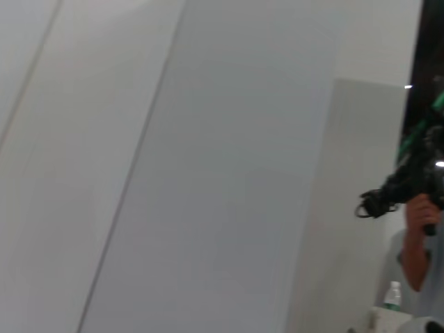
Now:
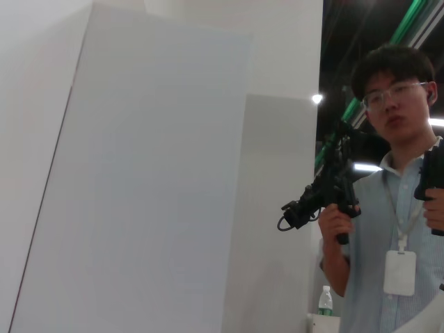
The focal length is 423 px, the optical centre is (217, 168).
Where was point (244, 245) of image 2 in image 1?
[313, 229]
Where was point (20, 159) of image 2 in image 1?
[118, 121]
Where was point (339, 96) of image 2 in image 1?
[429, 87]
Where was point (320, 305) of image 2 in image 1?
[386, 300]
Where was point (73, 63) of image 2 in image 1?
[169, 35]
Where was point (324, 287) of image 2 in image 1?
[392, 283]
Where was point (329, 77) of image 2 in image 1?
[420, 65]
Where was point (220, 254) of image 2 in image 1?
[295, 230]
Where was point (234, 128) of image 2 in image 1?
[320, 107]
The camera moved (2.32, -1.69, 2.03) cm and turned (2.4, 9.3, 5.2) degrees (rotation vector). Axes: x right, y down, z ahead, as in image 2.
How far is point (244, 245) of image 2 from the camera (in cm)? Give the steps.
In image 1: (313, 229)
Lens distortion: small
Without the rotation = (313, 229) rotated by (-2.4, -9.3, -5.2) degrees = (249, 240)
Disparity in x = 249 - 244 = 5 px, too small to triangulate
Estimated depth ≈ 184.8 cm
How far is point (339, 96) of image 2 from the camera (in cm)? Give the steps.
In image 1: (429, 87)
Lens distortion: small
Without the rotation = (429, 87) rotated by (-2.4, -9.3, -5.2) degrees = (341, 95)
Disparity in x = 341 - 339 = 2 px, too small to triangulate
Estimated depth ≈ 513.6 cm
